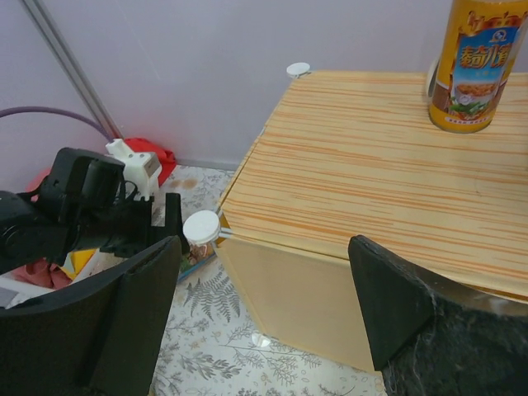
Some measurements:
How far in front of the tool tip does the slim multicoloured can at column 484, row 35 sit along the tool axis, ignoring sideways offset? Round it.
Answer: 20 cm.
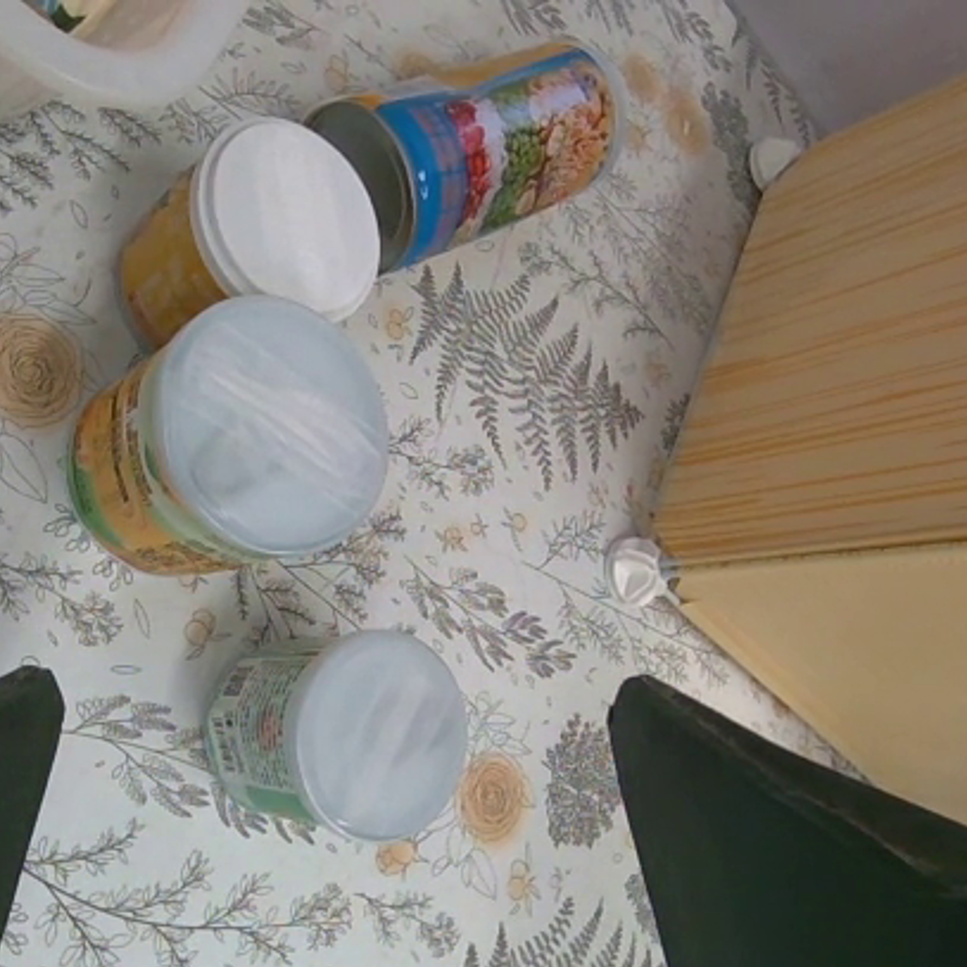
How far in front of the tool tip does the white-lidded jar at column 338, row 735 sit along the tool axis, ignoring sideways offset? Round it.
Answer: 7 cm.
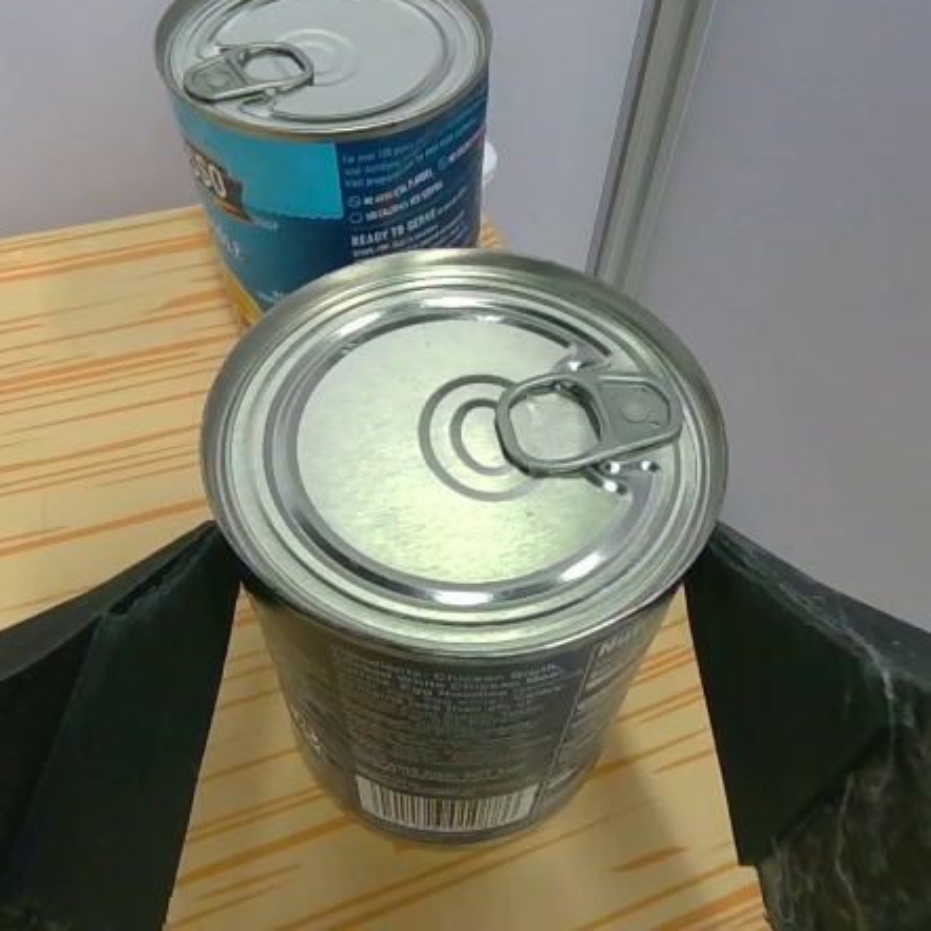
How far in front of the tool tip does the blue-labelled tin at column 325, row 68 sit along the tool axis, ignoring sideways offset? Round it.
Answer: 13 cm.
